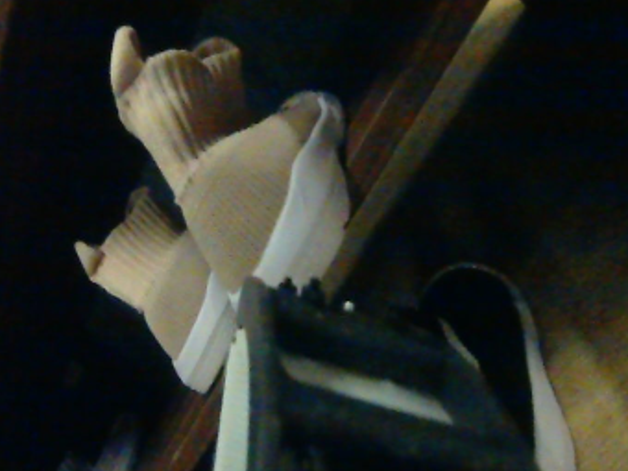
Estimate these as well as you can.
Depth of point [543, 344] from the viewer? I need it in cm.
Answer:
The camera is 22.0 centimetres from point [543, 344].
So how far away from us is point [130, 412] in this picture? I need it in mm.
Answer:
369 millimetres.
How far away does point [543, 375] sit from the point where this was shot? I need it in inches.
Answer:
8.3 inches from the camera.
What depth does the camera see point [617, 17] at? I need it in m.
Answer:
I'd estimate 0.273 metres.
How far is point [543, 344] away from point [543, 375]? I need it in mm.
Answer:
Close to 14 millimetres.
